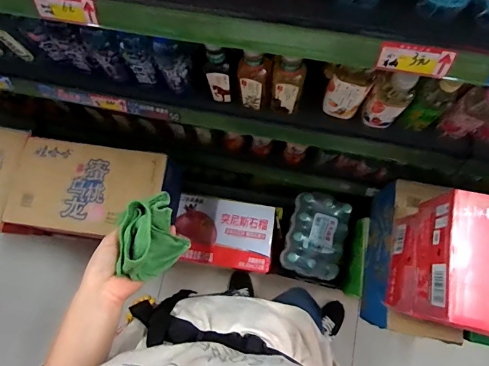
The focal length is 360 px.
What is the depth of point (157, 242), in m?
0.438
